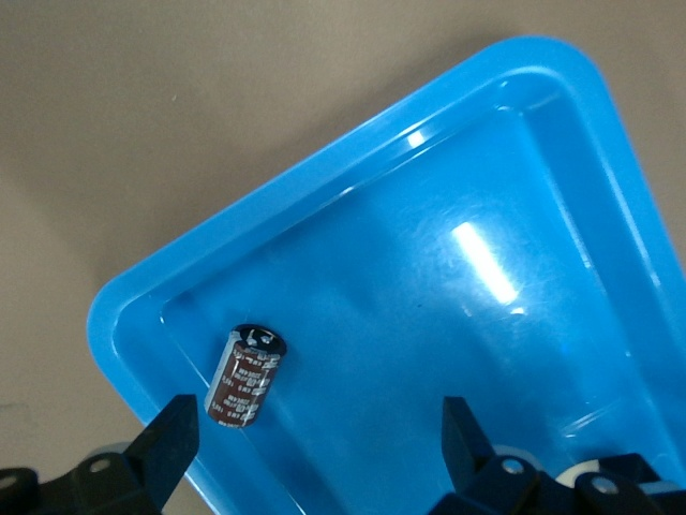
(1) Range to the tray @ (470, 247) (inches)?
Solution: about 8.4 in
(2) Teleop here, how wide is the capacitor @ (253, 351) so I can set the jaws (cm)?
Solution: about 2.8 cm
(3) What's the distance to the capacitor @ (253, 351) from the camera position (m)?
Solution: about 0.201 m
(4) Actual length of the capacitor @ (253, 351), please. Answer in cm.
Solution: about 5.2 cm
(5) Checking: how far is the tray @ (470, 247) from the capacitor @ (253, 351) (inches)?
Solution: about 4.7 in
